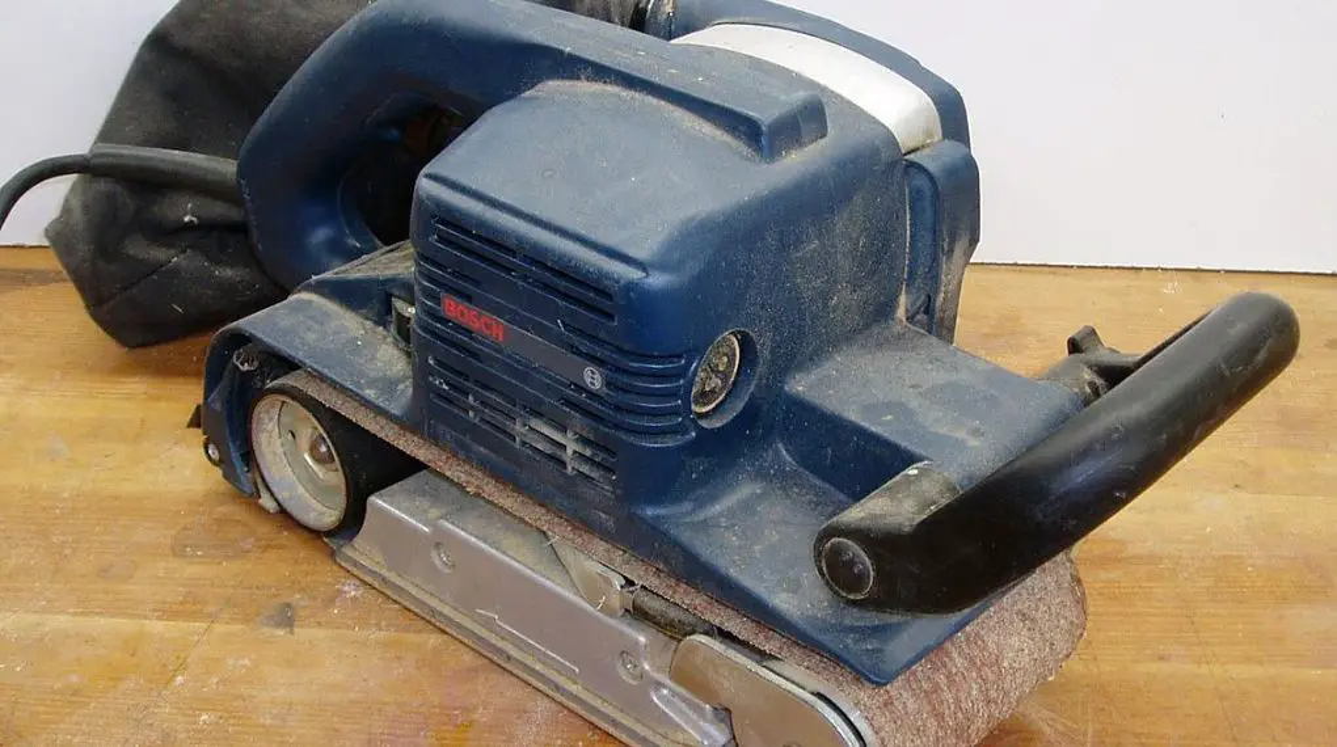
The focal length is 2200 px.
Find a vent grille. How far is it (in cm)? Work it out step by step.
Pixel: (522, 425)
Endpoints: (429, 375), (615, 476)
Span in pixels = sqrt((615 - 429)^2 + (476 - 375)^2) = 212 px
Real span ≈ 7.0 cm
Distance = focal length * real span / span in pixels = 2200 * 7.0 / 212 = 72.6 cm
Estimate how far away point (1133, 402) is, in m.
0.607
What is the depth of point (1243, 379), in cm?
62.2
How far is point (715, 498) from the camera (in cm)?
70.7
